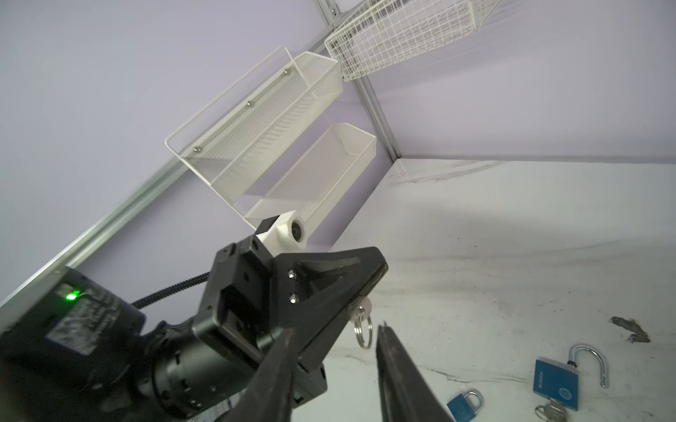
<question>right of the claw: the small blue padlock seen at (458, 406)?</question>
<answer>Yes</answer>
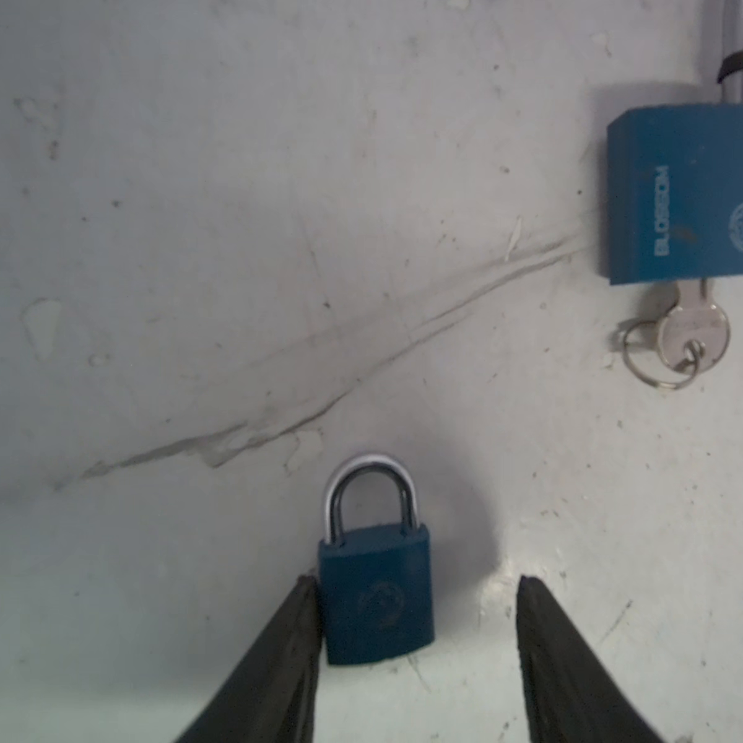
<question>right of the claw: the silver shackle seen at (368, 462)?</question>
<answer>No</answer>
